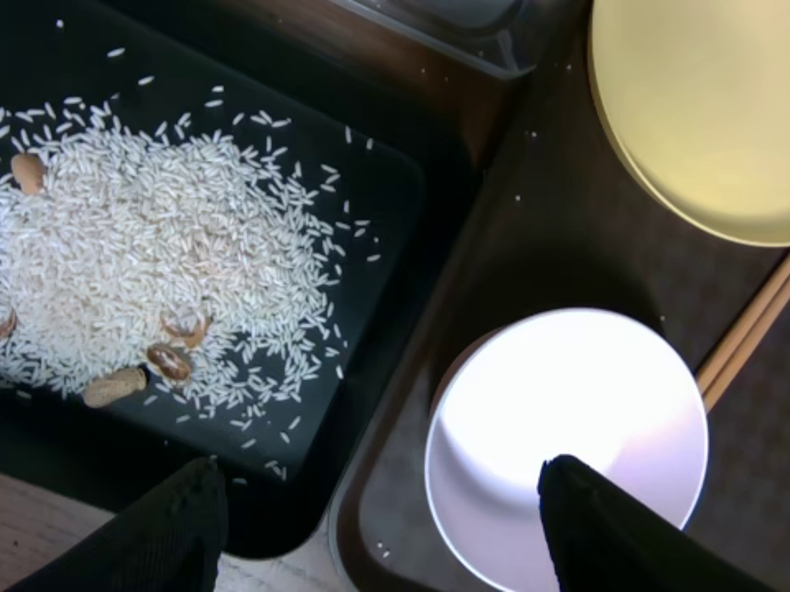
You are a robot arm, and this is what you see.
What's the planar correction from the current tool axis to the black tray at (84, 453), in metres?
Go 0.122 metres left and 0.083 metres down.
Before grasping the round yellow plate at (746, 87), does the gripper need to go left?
no
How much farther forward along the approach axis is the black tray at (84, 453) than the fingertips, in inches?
It's 3.9 inches.
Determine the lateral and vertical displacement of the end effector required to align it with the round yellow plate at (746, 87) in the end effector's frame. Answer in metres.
It's 0.179 metres right and 0.050 metres up.
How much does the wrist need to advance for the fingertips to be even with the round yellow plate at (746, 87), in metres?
Close to 0.205 metres.
